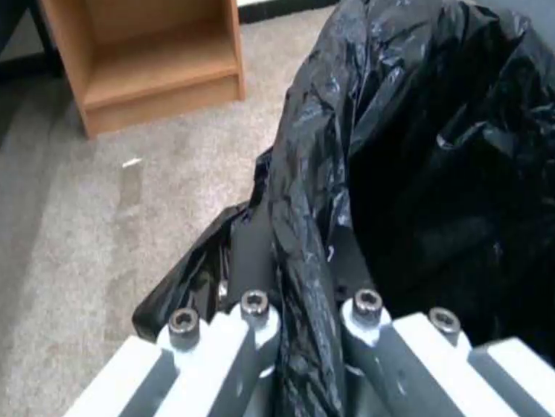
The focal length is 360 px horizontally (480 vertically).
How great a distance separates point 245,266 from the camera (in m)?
0.104

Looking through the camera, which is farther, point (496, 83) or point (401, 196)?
point (401, 196)

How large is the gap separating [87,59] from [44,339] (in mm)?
592

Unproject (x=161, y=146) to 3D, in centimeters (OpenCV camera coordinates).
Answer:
(-27.1, -10.7, 80.3)

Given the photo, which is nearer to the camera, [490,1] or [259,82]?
[259,82]

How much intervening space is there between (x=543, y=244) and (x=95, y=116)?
88.0 cm

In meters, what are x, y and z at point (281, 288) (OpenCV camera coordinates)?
(0.001, 0.017, 0.098)

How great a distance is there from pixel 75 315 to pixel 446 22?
1.903 feet

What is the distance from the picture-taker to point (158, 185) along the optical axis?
2.366ft

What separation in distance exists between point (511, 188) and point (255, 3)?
1.128 meters

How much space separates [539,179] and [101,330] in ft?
1.784

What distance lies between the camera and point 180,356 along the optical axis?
8.5 cm

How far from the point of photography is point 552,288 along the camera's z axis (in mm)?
207

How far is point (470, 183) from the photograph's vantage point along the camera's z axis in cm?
20.4

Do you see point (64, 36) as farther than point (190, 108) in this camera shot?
No

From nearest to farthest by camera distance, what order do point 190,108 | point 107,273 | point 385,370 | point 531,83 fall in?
1. point 385,370
2. point 531,83
3. point 107,273
4. point 190,108

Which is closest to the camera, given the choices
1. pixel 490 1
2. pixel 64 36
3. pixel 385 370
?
pixel 385 370

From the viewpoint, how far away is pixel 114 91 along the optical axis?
32.84 inches

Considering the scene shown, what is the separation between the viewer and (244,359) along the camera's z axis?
82mm

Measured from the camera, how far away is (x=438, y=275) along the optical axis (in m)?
0.224

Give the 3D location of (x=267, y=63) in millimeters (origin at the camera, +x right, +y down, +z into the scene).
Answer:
(-30, -316, 1031)

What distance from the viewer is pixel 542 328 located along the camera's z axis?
0.208 m

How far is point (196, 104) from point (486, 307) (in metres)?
0.784
